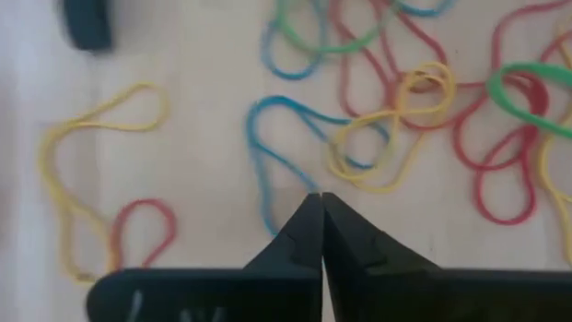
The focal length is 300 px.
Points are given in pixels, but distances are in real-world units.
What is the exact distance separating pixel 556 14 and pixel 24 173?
0.996 ft

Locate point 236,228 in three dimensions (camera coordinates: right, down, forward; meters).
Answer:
(-0.026, 0.036, 0.159)

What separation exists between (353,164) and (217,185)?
7.3 centimetres

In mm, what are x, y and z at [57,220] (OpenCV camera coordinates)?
(-125, 33, 162)

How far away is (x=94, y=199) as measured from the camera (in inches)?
6.37

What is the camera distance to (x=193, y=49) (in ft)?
0.542

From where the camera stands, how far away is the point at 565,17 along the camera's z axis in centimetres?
16.0

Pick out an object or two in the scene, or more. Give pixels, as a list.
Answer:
- yellow band [388, 136]
- blue band [263, 176]

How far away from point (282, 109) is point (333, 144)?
0.033m

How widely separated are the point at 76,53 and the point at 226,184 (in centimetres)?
11.4

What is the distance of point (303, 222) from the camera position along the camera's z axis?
8.0 centimetres

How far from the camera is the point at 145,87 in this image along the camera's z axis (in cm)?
16.5

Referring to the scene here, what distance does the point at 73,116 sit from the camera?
0.165m

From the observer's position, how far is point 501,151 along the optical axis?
0.515ft

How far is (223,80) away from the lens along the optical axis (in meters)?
0.164
